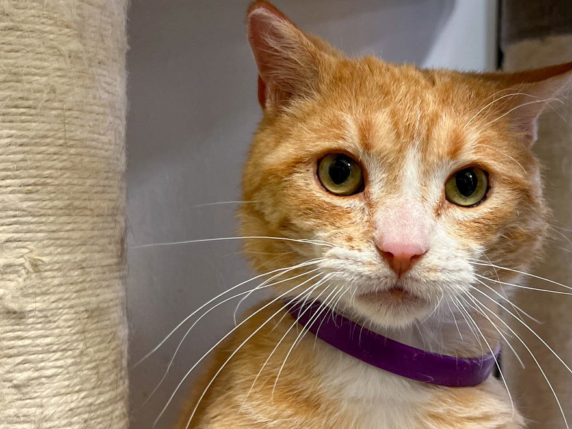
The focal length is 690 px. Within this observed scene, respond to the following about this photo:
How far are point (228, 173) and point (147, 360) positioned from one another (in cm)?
35

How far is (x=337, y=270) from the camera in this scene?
26.6 inches

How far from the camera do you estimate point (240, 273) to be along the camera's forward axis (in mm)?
1275

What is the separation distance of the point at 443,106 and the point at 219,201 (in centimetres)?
53

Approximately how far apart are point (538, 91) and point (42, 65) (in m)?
0.56

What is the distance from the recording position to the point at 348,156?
0.75 m

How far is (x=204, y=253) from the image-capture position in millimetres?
1242

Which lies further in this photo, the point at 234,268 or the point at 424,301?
the point at 234,268

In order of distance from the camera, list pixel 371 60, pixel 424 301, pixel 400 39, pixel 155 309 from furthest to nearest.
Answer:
pixel 400 39
pixel 155 309
pixel 371 60
pixel 424 301

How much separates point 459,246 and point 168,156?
638 mm

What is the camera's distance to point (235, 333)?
95 cm

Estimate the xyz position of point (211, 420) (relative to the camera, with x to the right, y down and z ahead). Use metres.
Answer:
(-0.08, 0.23, 0.79)

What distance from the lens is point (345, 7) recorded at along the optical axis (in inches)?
54.3

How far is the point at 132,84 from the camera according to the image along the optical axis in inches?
45.2

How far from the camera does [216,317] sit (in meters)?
1.27

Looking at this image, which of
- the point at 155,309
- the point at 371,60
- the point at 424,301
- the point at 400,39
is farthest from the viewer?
the point at 400,39

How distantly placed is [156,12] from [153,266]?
1.37 feet

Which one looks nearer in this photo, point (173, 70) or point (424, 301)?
point (424, 301)

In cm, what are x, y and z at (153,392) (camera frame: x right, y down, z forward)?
(-22, 30, 118)

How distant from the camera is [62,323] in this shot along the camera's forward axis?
2.36 feet

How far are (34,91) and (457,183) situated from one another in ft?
1.46

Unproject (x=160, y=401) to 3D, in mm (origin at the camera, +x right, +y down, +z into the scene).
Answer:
(-210, 317, 1192)

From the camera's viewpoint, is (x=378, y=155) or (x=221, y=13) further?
(x=221, y=13)
